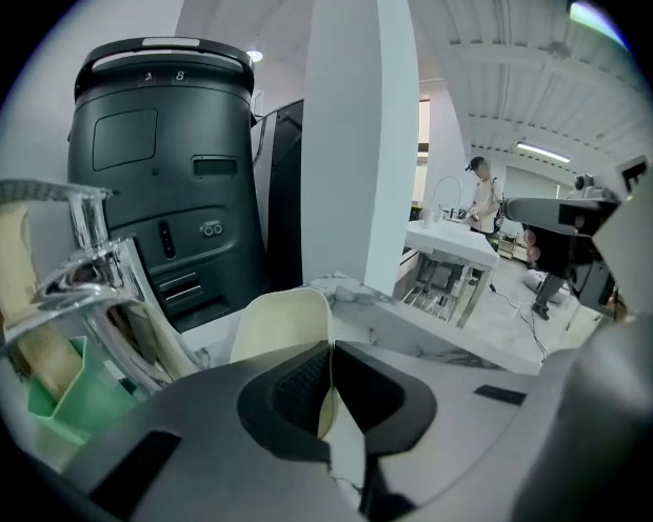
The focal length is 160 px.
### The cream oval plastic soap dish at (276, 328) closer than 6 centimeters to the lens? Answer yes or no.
No

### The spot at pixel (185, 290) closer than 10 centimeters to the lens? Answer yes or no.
No

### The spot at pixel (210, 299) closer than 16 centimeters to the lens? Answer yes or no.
No

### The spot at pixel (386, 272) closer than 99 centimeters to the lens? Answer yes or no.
Yes

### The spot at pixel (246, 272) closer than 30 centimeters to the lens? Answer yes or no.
No

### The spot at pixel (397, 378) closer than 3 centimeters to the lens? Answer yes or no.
No

